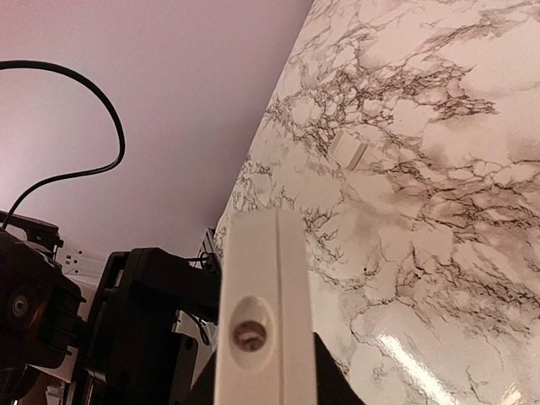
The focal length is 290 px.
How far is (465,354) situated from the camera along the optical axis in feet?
0.48

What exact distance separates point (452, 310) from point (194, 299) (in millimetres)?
178

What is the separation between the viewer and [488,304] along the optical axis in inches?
5.76

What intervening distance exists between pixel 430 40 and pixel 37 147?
823 mm

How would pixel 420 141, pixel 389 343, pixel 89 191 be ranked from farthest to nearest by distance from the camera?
pixel 89 191 → pixel 420 141 → pixel 389 343

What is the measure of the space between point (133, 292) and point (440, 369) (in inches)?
8.17

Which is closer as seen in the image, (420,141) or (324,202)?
(420,141)

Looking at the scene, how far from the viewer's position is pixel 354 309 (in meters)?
0.26

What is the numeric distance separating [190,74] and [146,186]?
301mm

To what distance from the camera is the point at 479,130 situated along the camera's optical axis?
0.18 meters

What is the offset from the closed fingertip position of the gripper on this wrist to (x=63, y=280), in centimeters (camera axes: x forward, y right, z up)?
(-0.7, -7.6, 2.2)

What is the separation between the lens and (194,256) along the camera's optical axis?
0.81 m

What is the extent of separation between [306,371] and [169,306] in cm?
10.4

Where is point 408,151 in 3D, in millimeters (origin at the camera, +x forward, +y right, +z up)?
(254, 140, 47)

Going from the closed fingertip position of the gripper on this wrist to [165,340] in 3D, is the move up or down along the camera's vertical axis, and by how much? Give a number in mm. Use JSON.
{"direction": "down", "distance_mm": 24}

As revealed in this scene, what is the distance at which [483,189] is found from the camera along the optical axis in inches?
6.85

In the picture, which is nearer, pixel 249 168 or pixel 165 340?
pixel 165 340

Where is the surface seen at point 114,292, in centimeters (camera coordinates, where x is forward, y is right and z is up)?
(12.5, -7.3, -4.5)

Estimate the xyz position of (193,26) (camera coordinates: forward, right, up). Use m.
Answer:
(0.615, -0.171, 0.428)

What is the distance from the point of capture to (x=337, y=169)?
35.2 cm

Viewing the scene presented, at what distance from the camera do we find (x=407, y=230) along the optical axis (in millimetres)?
232

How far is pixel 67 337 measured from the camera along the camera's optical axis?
8.8 centimetres

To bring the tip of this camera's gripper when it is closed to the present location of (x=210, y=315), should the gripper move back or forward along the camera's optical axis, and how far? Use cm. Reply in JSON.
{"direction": "forward", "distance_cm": 3.2}

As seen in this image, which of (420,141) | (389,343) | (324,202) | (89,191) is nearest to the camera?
(389,343)

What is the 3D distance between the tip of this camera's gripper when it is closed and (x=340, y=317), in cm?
20.3

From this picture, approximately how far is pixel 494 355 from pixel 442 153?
168 mm

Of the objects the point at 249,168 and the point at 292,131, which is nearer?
the point at 292,131
